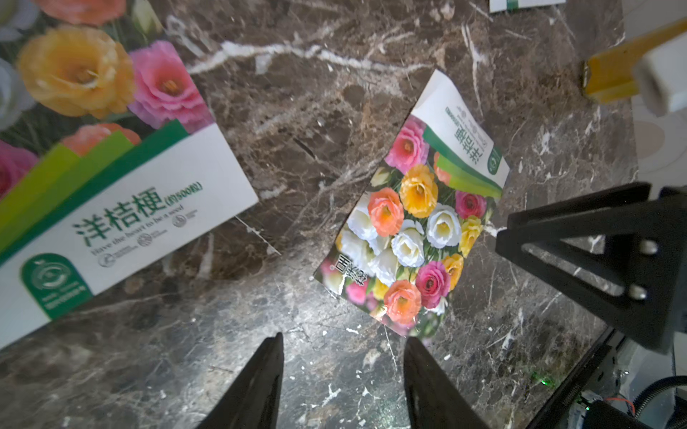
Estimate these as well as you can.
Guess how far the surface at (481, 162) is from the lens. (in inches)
In camera coordinates, the surface at (481, 162) has a depth of 8.3 in.

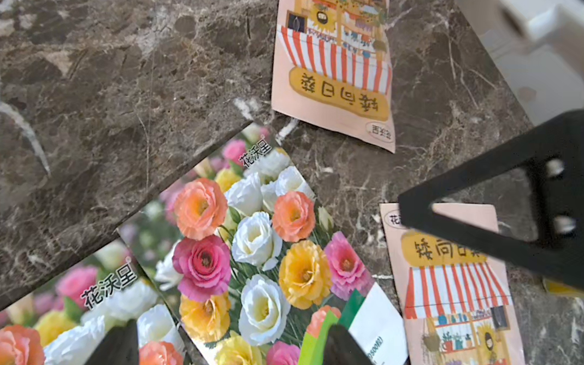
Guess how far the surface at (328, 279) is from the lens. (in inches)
In camera coordinates, the surface at (328, 279) has a depth of 9.8 in.

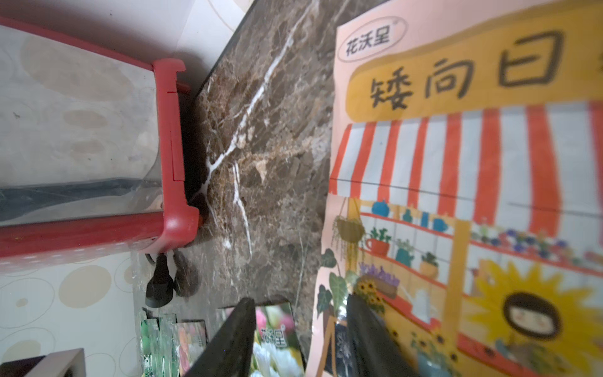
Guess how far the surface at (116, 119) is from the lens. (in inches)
In camera coordinates, the surface at (116, 119) has a depth of 7.0 in.

